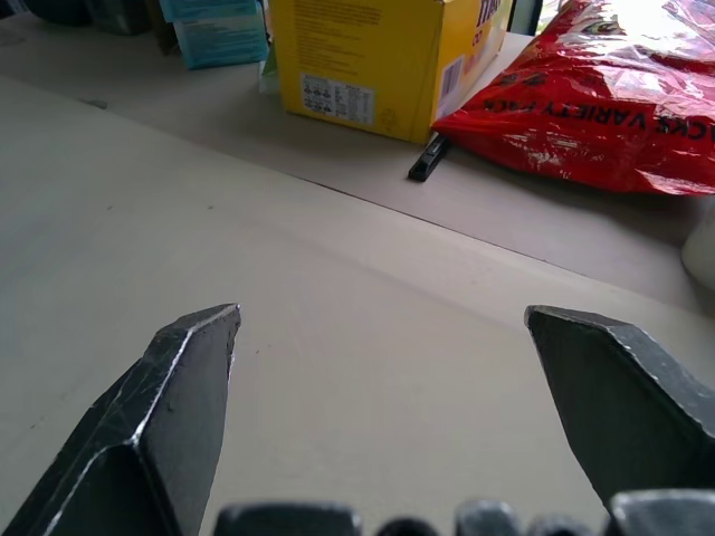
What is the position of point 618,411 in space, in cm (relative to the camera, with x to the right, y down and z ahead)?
(4.3, 2.4, 7.1)

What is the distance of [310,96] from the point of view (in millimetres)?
374

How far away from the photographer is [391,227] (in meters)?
0.28

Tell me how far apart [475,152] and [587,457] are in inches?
11.34

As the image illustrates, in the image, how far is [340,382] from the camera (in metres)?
0.20

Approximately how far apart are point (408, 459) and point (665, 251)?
0.21 m

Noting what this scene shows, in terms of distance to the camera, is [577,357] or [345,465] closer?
[577,357]

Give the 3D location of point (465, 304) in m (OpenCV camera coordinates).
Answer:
(0.058, 0.021, 0.236)

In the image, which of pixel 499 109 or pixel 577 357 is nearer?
pixel 577 357

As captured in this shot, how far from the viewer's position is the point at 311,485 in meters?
0.17

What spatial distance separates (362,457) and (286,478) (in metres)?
0.03

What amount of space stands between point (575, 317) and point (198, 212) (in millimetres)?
261

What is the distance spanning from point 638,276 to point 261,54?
1.391 feet

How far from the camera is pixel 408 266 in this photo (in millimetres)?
256

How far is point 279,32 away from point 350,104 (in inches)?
3.12

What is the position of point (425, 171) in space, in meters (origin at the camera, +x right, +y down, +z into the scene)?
(0.048, -0.067, 0.315)

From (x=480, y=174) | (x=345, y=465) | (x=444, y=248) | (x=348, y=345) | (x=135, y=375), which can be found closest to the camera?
(x=135, y=375)

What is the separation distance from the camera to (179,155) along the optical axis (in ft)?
1.12

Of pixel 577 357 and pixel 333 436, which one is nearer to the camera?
pixel 577 357

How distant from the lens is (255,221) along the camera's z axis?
0.29m

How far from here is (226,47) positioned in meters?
0.46

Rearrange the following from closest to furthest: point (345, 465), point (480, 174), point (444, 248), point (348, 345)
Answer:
point (345, 465), point (348, 345), point (444, 248), point (480, 174)

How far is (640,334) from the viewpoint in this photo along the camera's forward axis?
7.2cm
